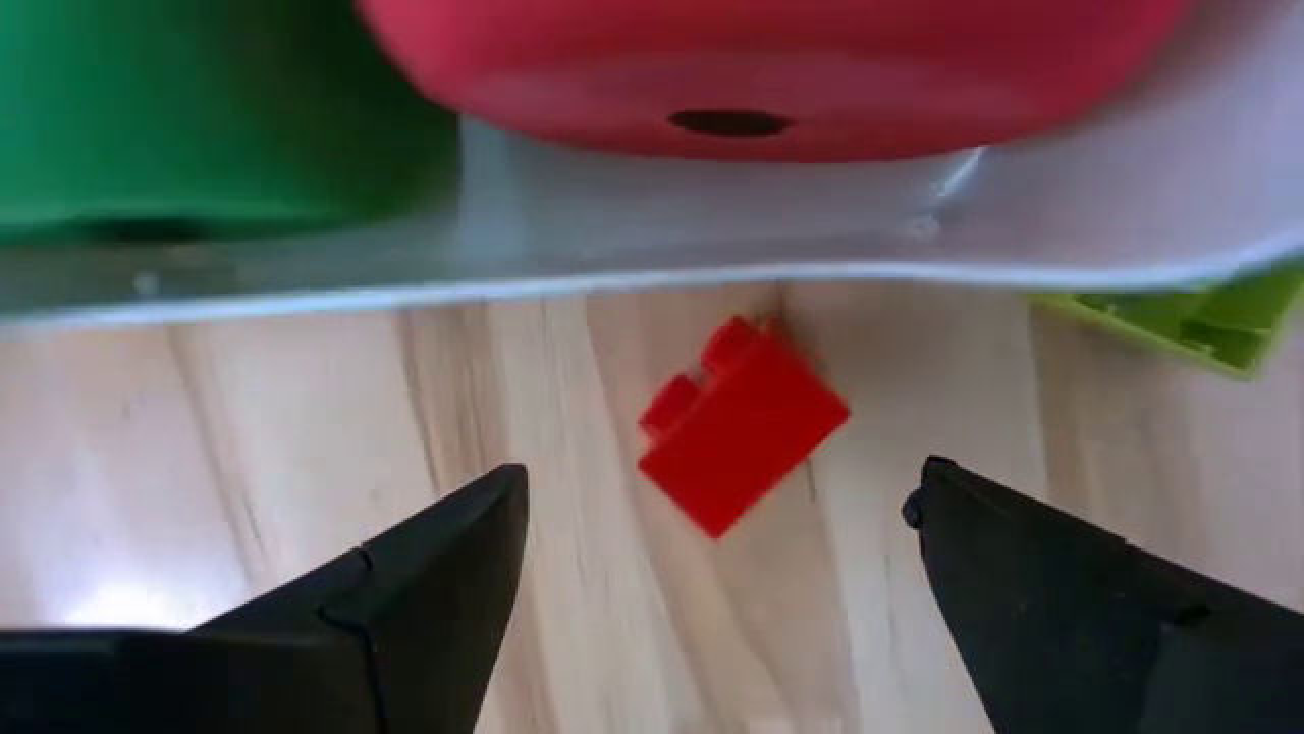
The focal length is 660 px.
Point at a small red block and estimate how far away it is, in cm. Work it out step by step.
Pixel: (746, 421)
Edge pixels: (660, 489), (804, 354)
Size in pixels = sqrt((804 - 660)^2 + (489 - 354)^2) = 197 px
Real size: about 3.4 cm
Depth = focal length * real size / size in pixels = 660 * 3.4 / 197 = 11.4 cm
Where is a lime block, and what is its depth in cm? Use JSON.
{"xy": [1203, 327], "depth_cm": 10.9}
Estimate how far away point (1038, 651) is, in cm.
7.5
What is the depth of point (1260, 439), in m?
0.129
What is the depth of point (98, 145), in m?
0.068
